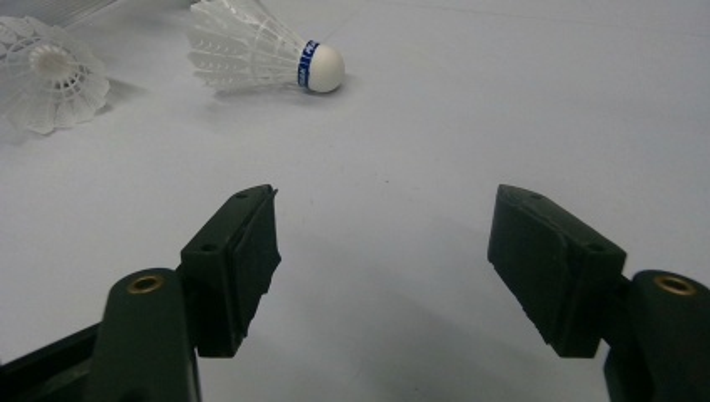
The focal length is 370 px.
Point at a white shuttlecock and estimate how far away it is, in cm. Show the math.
Position in the image: (250, 54)
Opposite edges: (191, 44), (327, 46)
Span in pixels = sqrt((327 - 191)^2 + (46 - 44)^2) = 136 px
Real span: about 7.1 cm
Distance = focal length * real span / span in pixels = 370 * 7.1 / 136 = 19.3 cm
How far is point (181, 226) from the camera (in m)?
0.162
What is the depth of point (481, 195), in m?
0.156
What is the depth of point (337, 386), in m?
0.113
